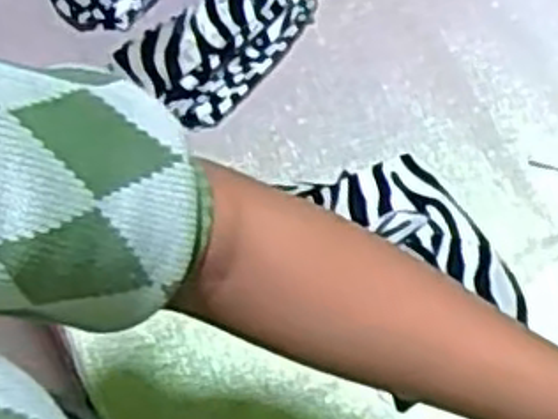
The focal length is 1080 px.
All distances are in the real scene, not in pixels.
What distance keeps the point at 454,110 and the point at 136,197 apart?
0.435 m

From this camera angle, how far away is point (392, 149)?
757 mm

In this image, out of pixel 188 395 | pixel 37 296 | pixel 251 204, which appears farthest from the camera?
pixel 188 395

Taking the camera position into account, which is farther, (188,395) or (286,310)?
(188,395)

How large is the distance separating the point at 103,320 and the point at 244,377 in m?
0.328

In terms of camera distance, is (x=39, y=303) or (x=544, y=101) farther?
(x=544, y=101)

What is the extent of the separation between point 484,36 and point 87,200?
0.499 metres

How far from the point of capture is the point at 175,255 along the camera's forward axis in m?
0.389

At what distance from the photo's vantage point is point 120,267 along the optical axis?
0.374m

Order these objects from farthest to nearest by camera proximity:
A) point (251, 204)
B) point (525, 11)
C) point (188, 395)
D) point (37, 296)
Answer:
point (525, 11), point (188, 395), point (251, 204), point (37, 296)

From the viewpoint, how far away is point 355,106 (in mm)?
779

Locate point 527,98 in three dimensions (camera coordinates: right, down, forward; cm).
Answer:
(17.8, -8.0, 76.2)

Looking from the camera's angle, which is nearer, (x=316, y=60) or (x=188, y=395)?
(x=188, y=395)

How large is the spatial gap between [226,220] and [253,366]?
31.6 centimetres

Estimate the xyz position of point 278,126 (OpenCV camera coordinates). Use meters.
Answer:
(0.000, -0.059, 0.774)

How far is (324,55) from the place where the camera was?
2.609ft

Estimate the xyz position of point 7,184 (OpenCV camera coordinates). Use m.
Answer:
(-0.078, -0.007, 0.325)

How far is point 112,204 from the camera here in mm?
362

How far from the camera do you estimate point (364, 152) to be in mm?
759

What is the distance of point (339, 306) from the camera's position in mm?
430

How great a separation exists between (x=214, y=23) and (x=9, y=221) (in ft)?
1.476

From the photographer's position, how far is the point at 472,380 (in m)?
0.440

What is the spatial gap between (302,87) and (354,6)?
7.5cm
